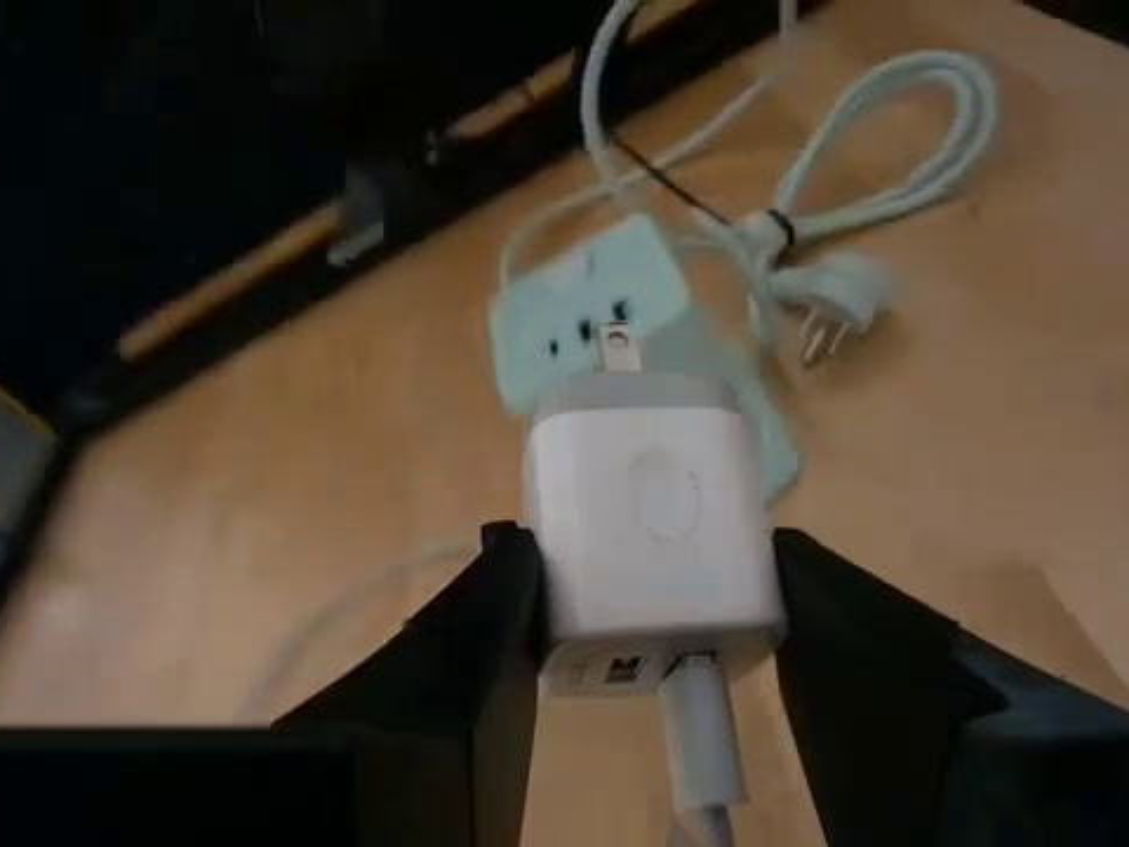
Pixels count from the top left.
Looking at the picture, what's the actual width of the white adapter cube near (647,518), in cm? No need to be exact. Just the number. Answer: 3
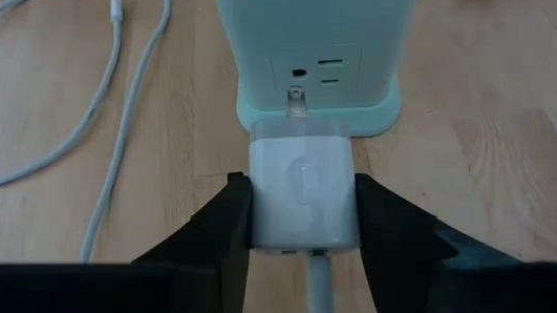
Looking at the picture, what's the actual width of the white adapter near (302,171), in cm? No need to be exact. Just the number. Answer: 3
